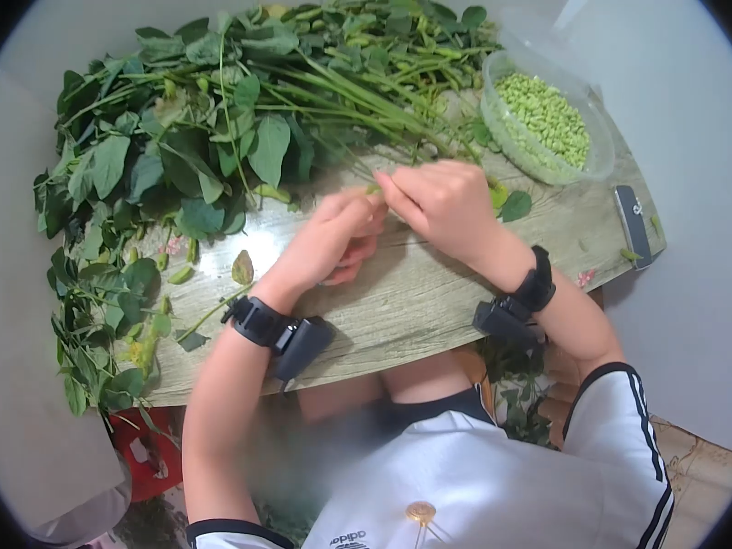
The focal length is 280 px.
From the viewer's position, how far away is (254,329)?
0.755ft

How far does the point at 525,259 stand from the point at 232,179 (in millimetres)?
341

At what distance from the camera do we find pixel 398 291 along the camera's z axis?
29.8 cm

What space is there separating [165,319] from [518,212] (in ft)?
1.54

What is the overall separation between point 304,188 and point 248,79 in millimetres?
150

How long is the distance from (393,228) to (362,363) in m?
0.15

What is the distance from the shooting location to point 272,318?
0.23 meters

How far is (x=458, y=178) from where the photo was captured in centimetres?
20.5

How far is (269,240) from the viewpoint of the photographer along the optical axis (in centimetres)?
30.9

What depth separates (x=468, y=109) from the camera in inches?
12.98

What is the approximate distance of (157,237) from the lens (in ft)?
1.00

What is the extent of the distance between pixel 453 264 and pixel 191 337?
32.1 cm

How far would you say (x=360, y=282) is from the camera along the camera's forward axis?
0.981 feet

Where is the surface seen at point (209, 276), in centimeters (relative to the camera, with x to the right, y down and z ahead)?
(-18.7, 0.2, 29.9)

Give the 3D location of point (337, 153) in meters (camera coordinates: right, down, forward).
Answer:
(-0.033, -0.138, 0.299)

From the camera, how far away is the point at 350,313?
0.29 meters

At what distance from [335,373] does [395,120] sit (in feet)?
0.91

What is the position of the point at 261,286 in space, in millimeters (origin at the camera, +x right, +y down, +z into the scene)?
(-94, 11, 240)
